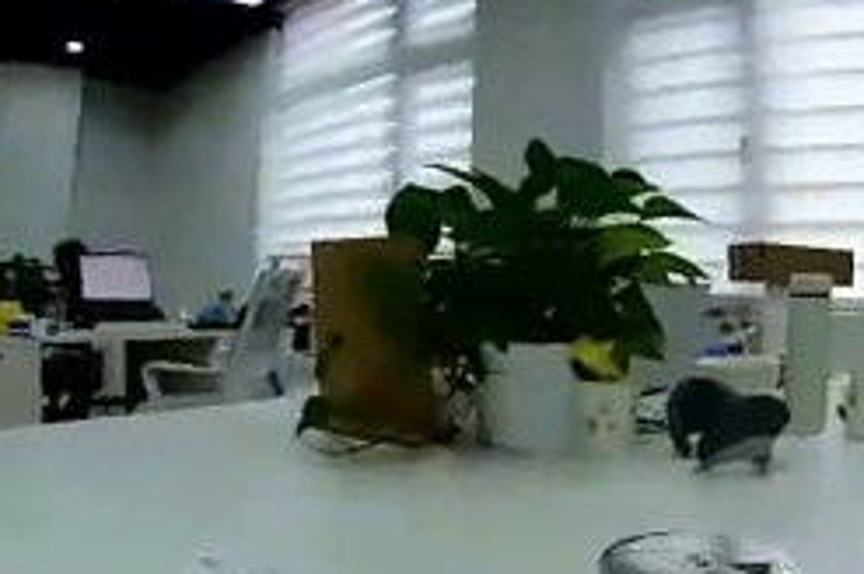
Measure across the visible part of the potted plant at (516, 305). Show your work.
Actual span ~ 31.0 cm
Edge pixels: (424, 334), (678, 256)
Apparent span = sqrt((678 - 424)**2 + (334 - 256)**2) = 266 px
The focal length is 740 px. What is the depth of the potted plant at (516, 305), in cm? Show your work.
Distance = focal length * actual span / apparent span = 740 * 31.0 / 266 = 86.2 cm
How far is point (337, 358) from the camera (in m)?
0.914
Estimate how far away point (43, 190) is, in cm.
436.3
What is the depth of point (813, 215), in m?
2.148
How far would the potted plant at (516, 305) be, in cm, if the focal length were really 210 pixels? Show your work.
Distance = focal length * actual span / apparent span = 210 * 31.0 / 266 = 24.5 cm
